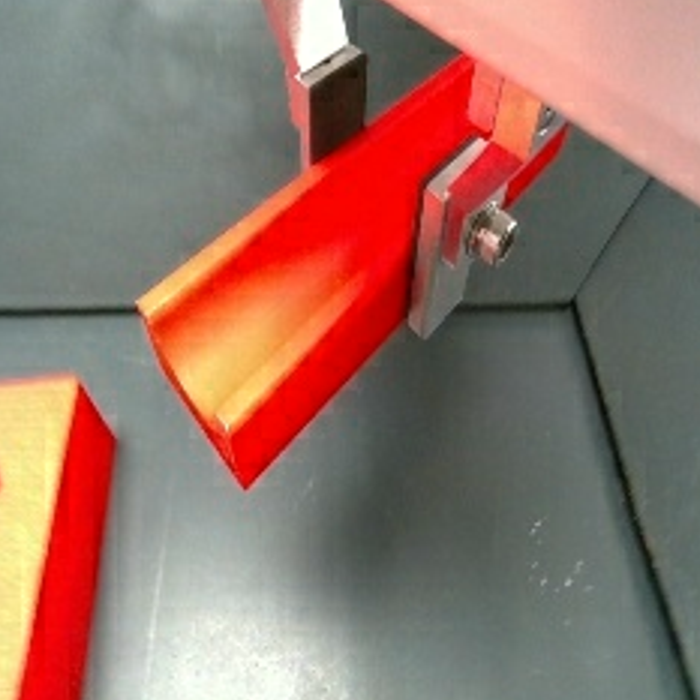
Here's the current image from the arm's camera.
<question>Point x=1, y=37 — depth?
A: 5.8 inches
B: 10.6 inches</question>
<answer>B: 10.6 inches</answer>
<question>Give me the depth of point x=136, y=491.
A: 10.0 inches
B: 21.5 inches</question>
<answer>A: 10.0 inches</answer>
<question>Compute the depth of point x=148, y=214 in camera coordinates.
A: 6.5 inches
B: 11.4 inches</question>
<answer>B: 11.4 inches</answer>
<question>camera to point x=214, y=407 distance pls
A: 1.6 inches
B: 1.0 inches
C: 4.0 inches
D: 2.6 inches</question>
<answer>C: 4.0 inches</answer>
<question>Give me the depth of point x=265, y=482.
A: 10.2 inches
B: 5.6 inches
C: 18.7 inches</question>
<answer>A: 10.2 inches</answer>
